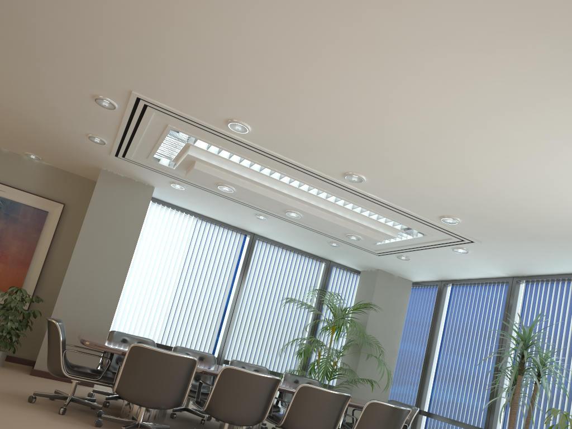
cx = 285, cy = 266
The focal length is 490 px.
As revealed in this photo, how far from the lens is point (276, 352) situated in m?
8.95

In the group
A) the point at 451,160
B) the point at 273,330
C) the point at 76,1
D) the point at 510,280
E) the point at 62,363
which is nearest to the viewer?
the point at 76,1

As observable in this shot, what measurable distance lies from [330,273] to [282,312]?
1.29 m

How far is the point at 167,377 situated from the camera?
4475 millimetres

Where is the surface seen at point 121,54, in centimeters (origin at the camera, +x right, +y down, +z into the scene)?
(-131, -170, 393)

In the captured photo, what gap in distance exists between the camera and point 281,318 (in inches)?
357

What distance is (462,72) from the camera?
3113 mm

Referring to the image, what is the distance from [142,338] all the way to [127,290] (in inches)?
64.4

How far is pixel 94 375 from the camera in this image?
498 centimetres

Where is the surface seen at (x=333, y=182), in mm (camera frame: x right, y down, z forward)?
(522, -934, 5443)

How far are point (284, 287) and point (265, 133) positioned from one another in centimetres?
470

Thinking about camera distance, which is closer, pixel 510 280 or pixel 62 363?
pixel 62 363

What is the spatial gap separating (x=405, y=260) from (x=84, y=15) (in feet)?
18.8

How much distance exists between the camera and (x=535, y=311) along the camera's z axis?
694 cm

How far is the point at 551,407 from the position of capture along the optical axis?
6.37 metres

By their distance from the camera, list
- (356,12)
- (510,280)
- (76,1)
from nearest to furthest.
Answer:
(356,12) < (76,1) < (510,280)

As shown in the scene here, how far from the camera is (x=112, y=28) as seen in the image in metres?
3.61

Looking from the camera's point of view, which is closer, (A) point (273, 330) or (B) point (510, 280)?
(B) point (510, 280)

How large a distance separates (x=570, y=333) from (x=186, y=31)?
19.2 feet

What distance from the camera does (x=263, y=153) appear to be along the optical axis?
514 cm

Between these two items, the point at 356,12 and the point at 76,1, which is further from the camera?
the point at 76,1

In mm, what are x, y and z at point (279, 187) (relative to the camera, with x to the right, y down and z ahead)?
(-83, -949, 5880)

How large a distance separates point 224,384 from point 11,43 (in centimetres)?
354
